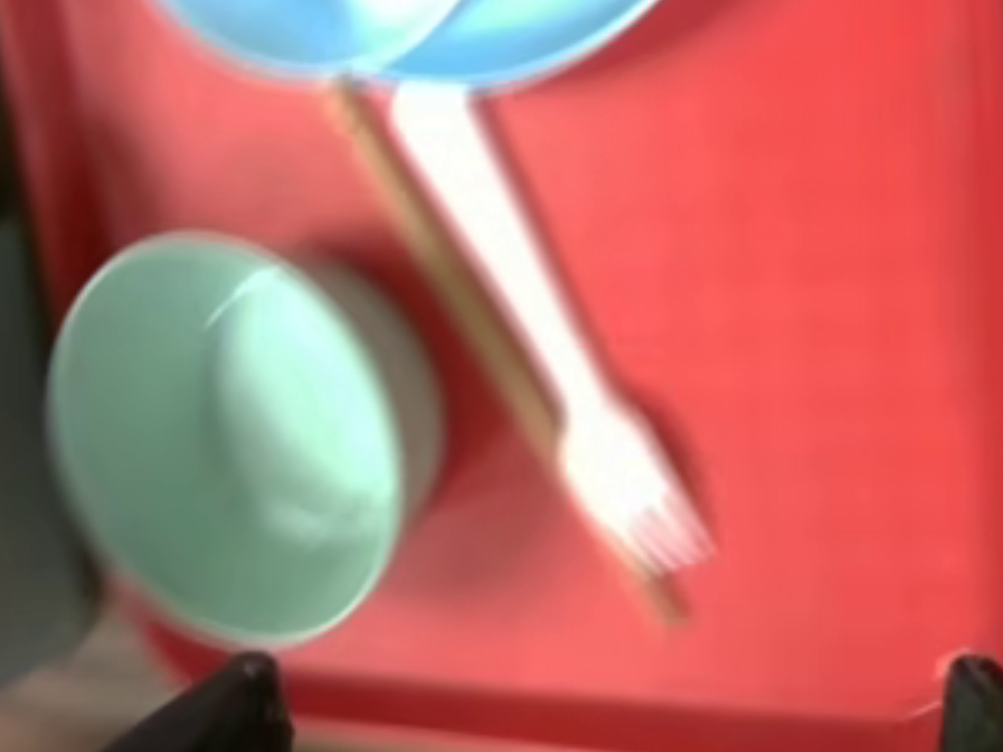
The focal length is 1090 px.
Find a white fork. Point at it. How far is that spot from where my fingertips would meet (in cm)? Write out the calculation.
Where the fingertips would meet: pixel (607, 706), depth ≈ 9.5 cm
White fork: pixel (615, 471), depth ≈ 30.5 cm
Forward = object depth - fingertip depth = 30.5 - 9.5 = 21.0 cm
Right of the fingertips ≈ 0.2 cm
Down from the fingertips ≈ 1.2 cm
Straight-line distance = sqrt(forward^2 + right^2 + down^2) = sqrt(21.0^2 + 0.2^2 + 1.2^2) = 21.0 cm
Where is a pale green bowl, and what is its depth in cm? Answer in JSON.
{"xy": [243, 407], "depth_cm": 35.0}
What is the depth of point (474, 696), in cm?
34.5
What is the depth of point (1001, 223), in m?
0.251
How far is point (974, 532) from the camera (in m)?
0.279
